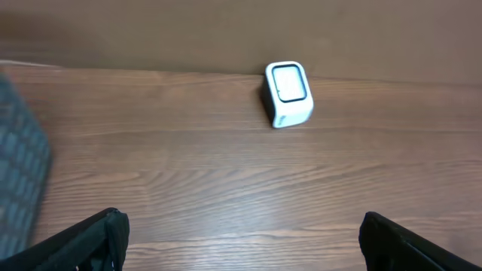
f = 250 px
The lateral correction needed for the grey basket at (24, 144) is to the left.
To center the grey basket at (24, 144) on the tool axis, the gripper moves 29.2 centimetres left and 8.1 centimetres down.
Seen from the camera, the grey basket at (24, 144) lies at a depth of 32.5 centimetres.
